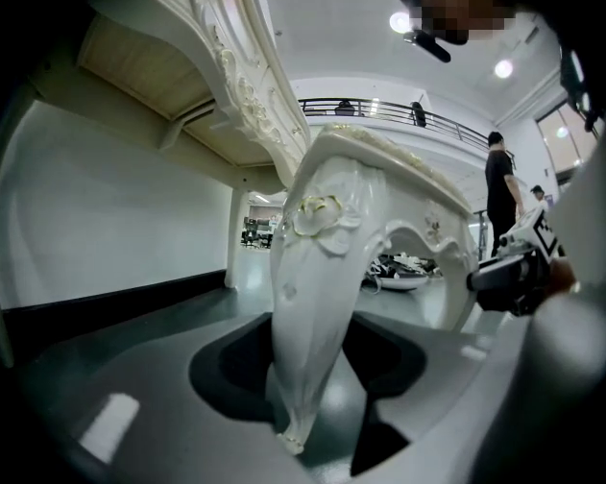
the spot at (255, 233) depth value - 218.5 inches
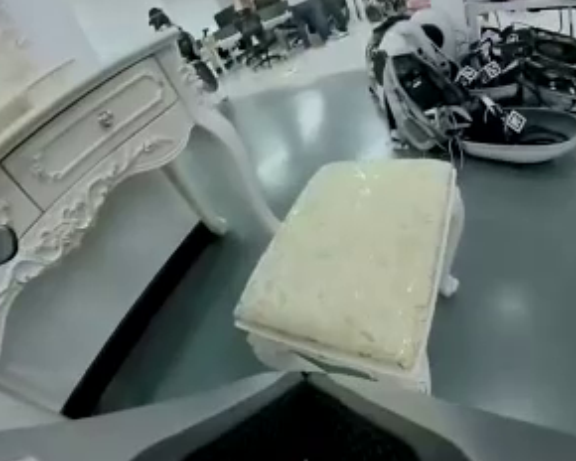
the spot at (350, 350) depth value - 13.1 inches
